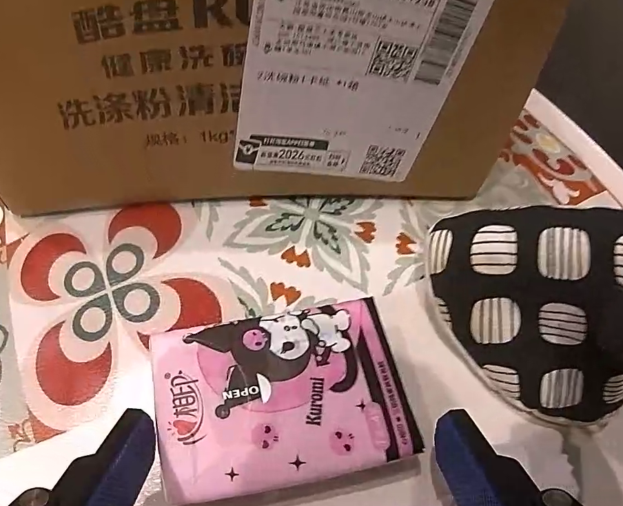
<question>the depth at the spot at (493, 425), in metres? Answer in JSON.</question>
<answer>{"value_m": 0.134}</answer>
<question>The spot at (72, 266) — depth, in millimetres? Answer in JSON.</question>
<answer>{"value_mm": 157}</answer>
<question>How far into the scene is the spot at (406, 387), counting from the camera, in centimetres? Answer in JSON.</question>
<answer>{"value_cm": 14.1}</answer>
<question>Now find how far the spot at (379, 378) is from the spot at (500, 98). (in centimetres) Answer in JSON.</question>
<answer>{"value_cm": 11.5}</answer>
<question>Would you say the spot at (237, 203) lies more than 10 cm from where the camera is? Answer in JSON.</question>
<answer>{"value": true}</answer>
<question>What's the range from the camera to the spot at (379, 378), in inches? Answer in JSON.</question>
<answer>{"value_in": 4.4}</answer>
